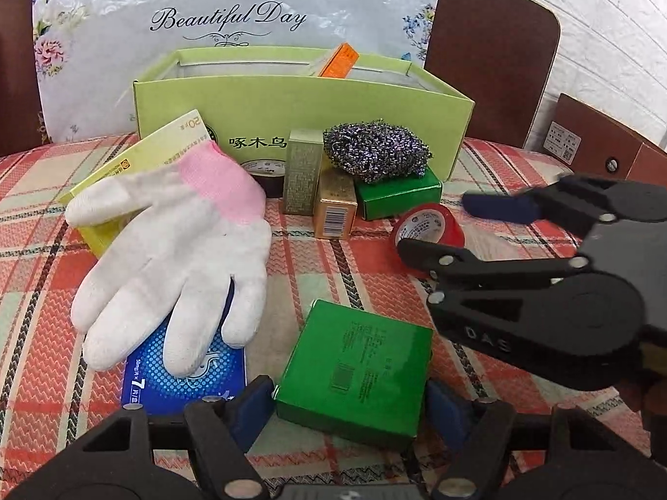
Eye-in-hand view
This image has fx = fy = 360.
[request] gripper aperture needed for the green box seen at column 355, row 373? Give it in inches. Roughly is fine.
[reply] 2 inches, roughly.
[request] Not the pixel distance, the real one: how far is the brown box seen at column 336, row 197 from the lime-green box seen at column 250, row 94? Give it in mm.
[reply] Roughly 105 millimetres.
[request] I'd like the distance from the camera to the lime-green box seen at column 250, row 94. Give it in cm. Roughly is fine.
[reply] The depth is 23 centimetres.
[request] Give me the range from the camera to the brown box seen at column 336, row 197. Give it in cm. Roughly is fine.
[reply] That's 22 centimetres.
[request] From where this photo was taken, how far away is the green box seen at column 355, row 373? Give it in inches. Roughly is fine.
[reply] 6 inches or so.
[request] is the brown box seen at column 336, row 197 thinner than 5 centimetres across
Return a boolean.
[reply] True
